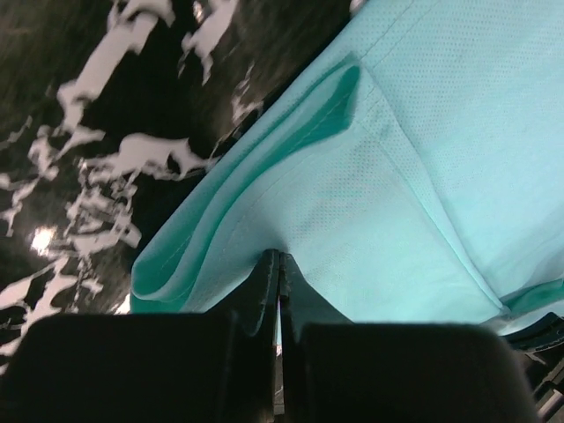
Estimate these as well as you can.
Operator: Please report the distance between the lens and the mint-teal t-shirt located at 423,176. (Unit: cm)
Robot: 14.9
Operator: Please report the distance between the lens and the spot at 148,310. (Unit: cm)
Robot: 13.3
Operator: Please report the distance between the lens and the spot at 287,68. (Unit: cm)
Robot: 9.9
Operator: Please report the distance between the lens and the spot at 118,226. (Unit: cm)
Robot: 11.0
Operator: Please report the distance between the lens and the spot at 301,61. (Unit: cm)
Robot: 9.9
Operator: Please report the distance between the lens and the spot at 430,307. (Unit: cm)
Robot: 25.0
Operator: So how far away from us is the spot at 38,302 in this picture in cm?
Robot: 11.8
